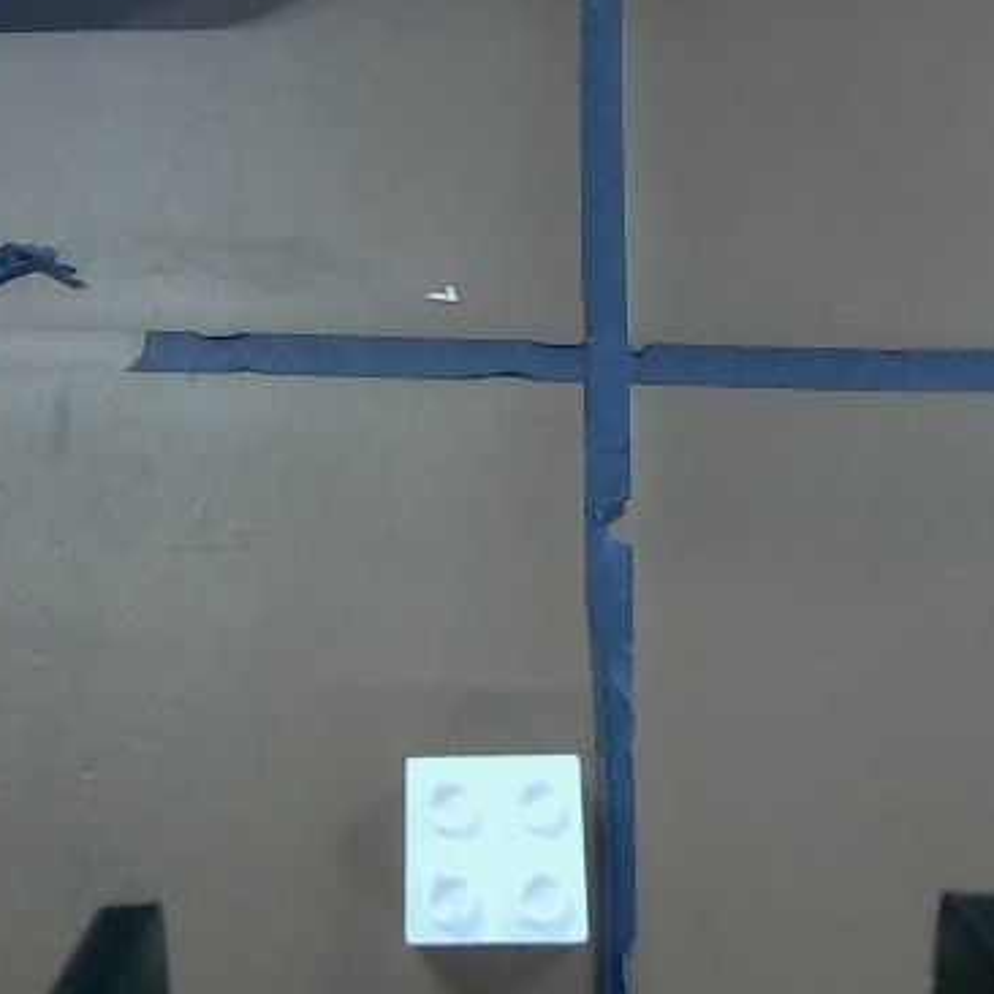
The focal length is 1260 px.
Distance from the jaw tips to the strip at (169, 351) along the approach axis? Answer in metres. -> 0.127 metres
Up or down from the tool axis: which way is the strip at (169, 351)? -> up
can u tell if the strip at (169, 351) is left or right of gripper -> left
